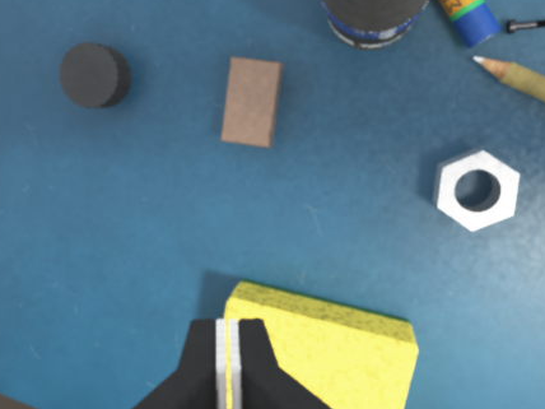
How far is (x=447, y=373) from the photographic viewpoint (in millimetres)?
344

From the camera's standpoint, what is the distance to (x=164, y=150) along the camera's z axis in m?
0.34

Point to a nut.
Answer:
(492, 204)

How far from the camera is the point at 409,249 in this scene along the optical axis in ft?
1.09

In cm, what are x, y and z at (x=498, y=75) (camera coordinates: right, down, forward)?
(12.3, -7.1, 30.1)

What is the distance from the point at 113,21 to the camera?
335 millimetres

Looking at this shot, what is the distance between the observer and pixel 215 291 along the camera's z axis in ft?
1.17

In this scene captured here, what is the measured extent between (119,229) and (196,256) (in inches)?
2.28

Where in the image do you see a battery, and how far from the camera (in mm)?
(464, 0), 288 mm

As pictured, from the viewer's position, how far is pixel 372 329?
312mm

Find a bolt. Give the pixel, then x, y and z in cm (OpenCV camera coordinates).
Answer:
[515,26], at (13.0, -9.6, 29.6)

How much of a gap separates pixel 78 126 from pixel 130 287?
0.12 meters

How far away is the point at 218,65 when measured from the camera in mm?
330

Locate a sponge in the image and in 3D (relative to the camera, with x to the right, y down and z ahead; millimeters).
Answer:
(335, 353), at (35, 84, 309)

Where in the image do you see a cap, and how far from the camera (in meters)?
(94,75), 0.321 meters

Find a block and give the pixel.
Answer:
(251,102)

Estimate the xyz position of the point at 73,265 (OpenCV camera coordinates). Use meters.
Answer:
(-0.142, 0.044, 0.370)

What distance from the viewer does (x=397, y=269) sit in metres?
0.34
